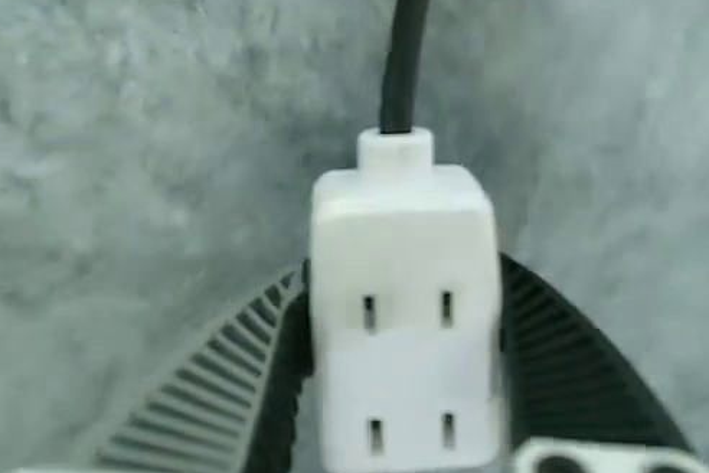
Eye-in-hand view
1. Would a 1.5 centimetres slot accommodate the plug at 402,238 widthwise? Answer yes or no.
no
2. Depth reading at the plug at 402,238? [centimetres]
Somewhere near 10.6 centimetres.
